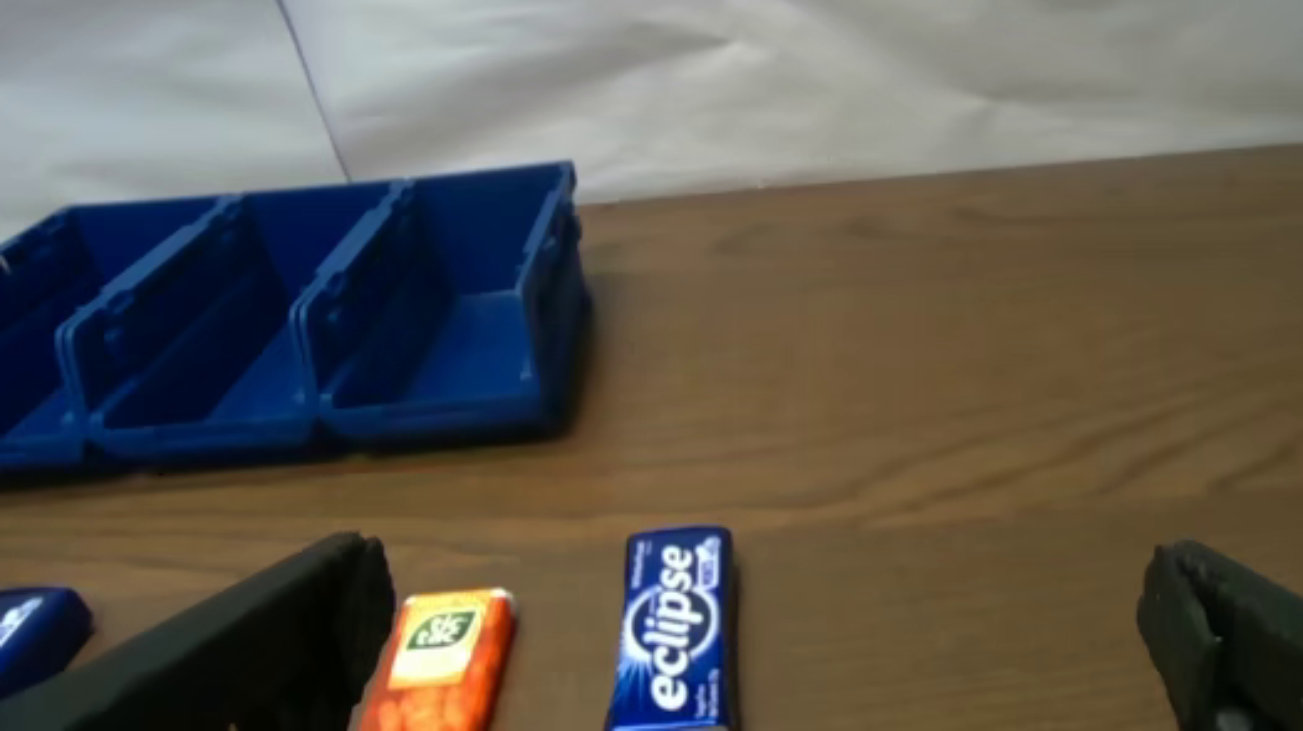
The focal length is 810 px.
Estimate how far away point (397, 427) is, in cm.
36.1
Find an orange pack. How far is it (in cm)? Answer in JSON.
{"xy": [444, 652], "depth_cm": 26.5}
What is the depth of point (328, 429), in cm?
36.0
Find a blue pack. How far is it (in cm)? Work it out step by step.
Position in the image: (672, 630)
Edges: (623, 628), (732, 628)
Size in pixels = 732 - 623 = 109 px
True size: about 3.5 cm
Depth = focal length * true size / size in pixels = 810 * 3.5 / 109 = 26.0 cm
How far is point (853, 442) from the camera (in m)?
0.366
